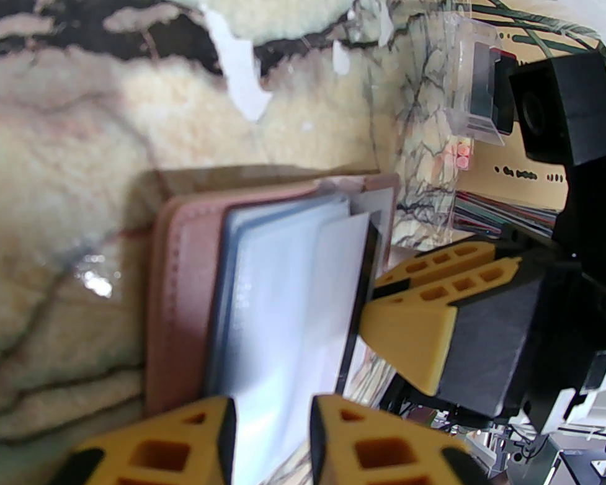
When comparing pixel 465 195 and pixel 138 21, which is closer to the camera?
pixel 138 21

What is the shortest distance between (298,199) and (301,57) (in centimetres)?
3.9

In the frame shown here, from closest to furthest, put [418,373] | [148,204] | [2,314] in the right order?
[2,314], [148,204], [418,373]

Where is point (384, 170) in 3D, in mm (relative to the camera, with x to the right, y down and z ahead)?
(40, -34, 198)

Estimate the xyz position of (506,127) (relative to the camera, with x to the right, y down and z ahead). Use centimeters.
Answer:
(21.1, -11.2, 37.3)

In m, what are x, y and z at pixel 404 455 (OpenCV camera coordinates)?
(0.020, 0.041, 0.069)

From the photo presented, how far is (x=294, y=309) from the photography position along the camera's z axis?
114mm

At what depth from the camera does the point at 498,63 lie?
0.359 metres

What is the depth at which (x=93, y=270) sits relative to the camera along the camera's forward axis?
0.062m

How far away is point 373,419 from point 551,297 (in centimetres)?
9.8

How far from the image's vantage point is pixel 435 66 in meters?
0.285

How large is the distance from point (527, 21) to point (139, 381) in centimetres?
75.8

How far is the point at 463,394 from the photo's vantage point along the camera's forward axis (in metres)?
0.141

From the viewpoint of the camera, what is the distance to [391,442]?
0.073 m

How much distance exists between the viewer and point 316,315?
0.129 m

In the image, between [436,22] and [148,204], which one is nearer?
[148,204]

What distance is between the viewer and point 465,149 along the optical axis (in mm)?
517

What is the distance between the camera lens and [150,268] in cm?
7.4

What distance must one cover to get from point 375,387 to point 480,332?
0.704 feet

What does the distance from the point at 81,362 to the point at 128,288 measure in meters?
0.017

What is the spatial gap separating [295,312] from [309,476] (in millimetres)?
162

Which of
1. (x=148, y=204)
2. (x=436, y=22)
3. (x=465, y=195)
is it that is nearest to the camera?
(x=148, y=204)

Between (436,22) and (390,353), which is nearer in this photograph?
(390,353)
